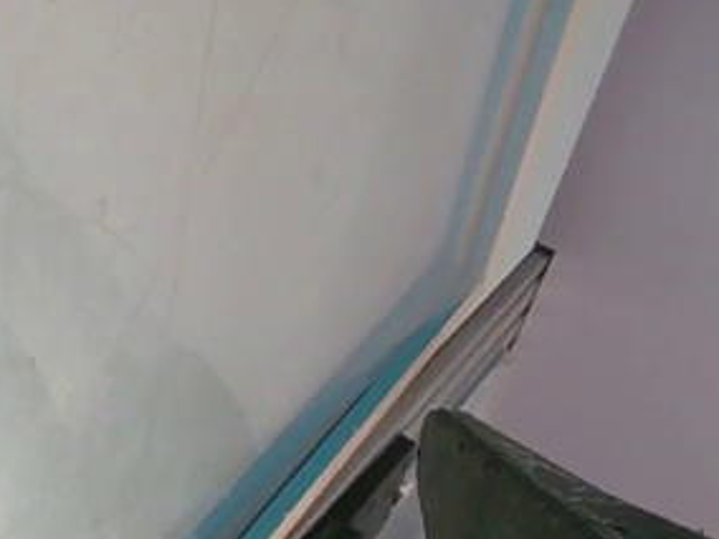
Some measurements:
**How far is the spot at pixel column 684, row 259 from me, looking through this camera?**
0.737 m.

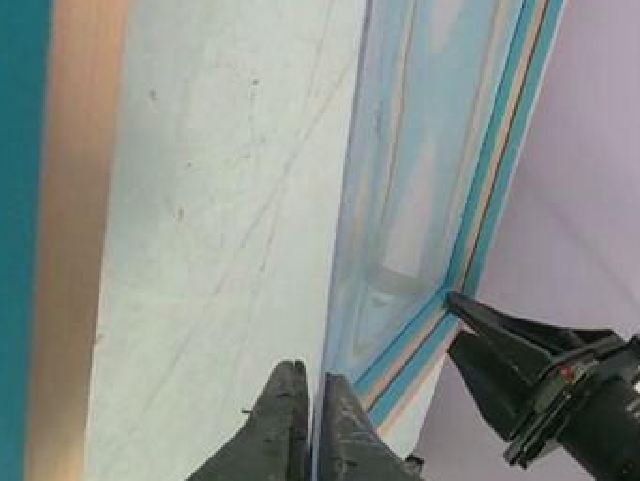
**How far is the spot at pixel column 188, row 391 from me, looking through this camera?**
0.207 m.

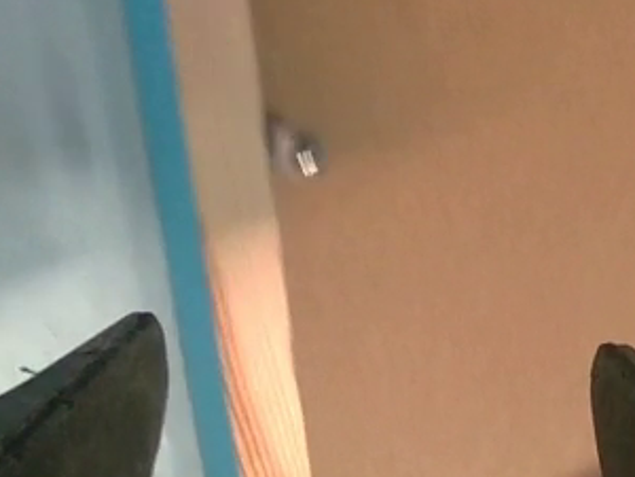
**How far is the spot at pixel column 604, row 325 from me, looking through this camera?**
0.242 m.

